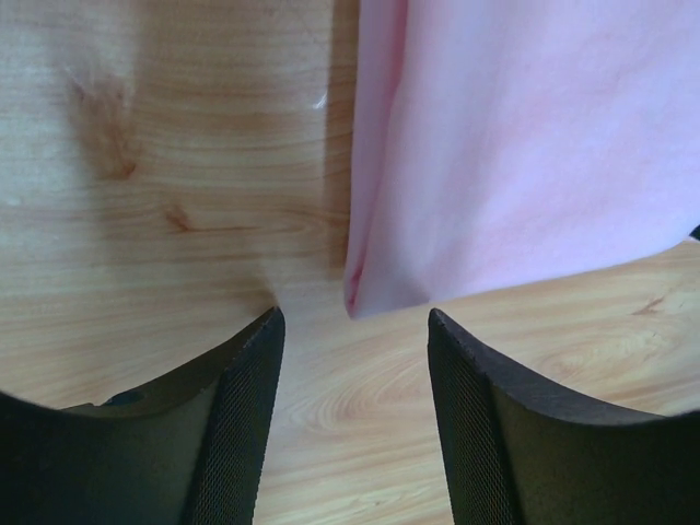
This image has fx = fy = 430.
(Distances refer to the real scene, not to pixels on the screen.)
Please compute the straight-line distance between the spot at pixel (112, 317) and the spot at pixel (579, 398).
Just about 5.0 inches.

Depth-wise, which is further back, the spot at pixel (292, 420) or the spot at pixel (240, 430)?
Farther: the spot at pixel (292, 420)

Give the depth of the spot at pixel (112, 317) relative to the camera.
I'd estimate 5.1 inches.

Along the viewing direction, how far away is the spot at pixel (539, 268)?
The spot at pixel (539, 268) sits about 6.3 inches away.

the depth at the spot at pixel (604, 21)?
Around 4.7 inches.

